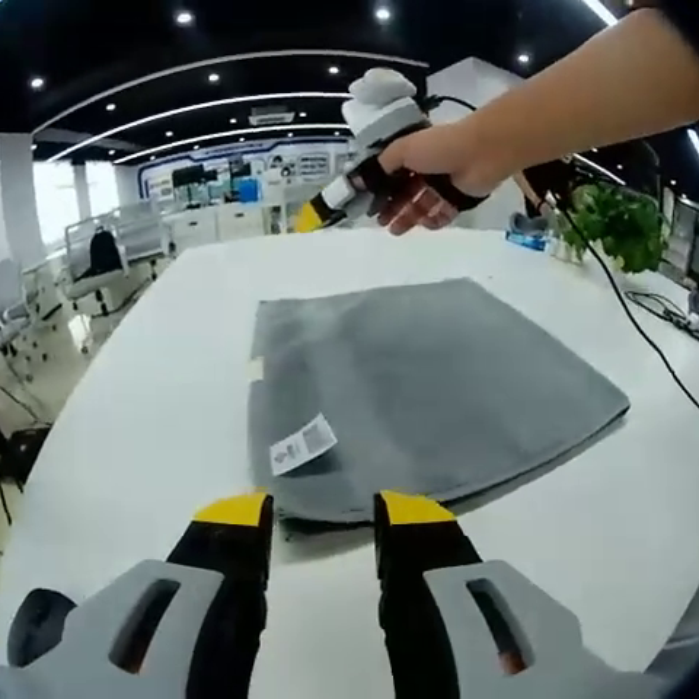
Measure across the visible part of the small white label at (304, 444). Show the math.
True size ≈ 5.3 cm
Endpoints: (270, 467), (331, 427)
Size in the image = √((331 − 270)² + (467 − 427)²) = 73 px
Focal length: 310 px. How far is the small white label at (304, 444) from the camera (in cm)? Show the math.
Depth = focal length × true size / size in the image = 310 × 5.3 / 73 = 22.5 cm
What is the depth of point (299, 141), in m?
5.37
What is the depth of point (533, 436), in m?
0.21
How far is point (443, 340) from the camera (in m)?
0.34
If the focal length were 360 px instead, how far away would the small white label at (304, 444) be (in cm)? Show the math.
Depth = focal length × true size / size in the image = 360 × 5.3 / 73 = 26.1 cm
